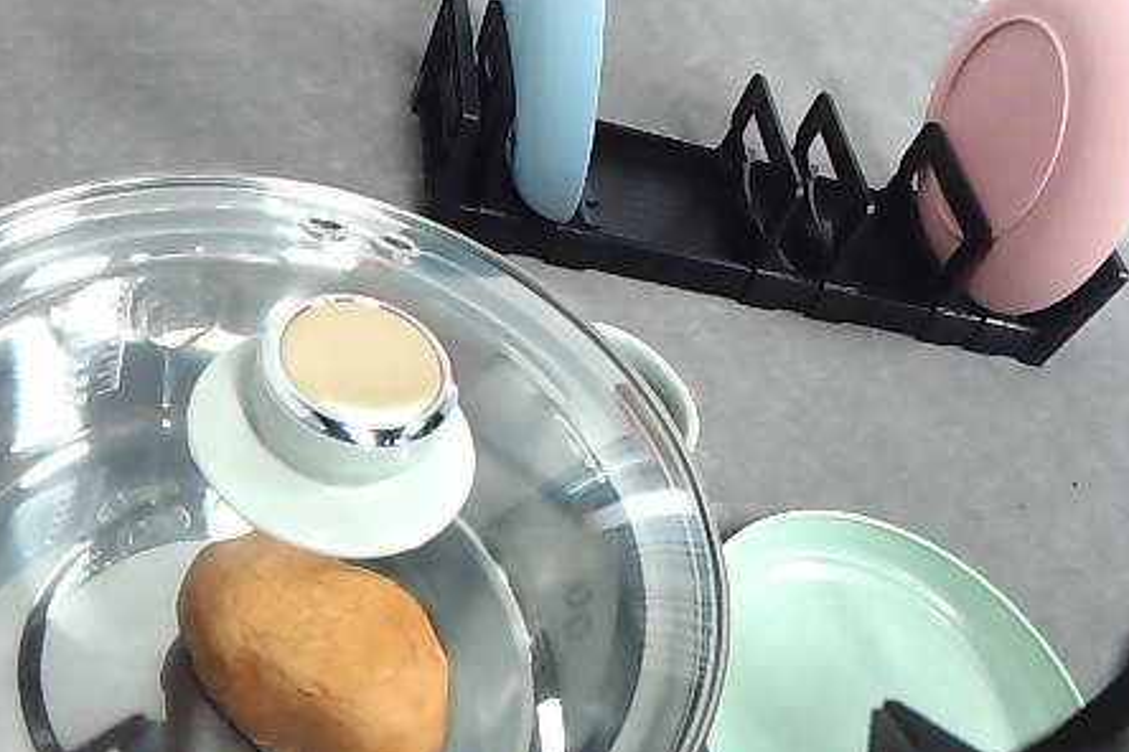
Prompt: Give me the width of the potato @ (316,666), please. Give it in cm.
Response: About 6.1 cm

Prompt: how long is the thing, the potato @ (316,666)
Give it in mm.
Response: About 92 mm

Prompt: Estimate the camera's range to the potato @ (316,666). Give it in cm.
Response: About 32.6 cm

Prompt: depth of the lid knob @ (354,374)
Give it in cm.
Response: About 26.7 cm

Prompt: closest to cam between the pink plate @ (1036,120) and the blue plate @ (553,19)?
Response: The blue plate

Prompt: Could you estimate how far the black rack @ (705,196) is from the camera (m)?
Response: About 0.710 m

